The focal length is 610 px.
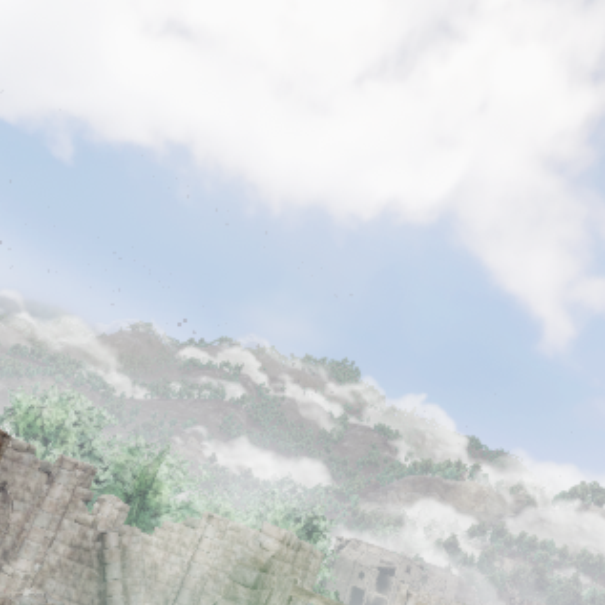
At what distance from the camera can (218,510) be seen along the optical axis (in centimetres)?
3923

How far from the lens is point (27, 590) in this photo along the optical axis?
22046mm

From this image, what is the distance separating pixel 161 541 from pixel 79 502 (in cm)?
548

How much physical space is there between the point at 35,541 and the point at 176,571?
706 centimetres

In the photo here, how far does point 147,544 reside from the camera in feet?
90.7

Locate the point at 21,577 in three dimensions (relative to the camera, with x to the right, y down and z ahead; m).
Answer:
(-11.02, 10.88, 22.03)

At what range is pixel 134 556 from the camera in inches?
906

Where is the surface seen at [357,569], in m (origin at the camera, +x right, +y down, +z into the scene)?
(7.01, 34.74, 74.18)

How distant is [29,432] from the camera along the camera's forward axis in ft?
129

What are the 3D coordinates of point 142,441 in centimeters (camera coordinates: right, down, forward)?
(-957, 854, 3493)

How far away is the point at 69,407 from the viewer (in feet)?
139

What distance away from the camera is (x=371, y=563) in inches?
2921

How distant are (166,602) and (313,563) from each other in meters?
7.14

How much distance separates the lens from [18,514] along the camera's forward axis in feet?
78.7

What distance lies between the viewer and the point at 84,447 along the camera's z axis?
44259 millimetres
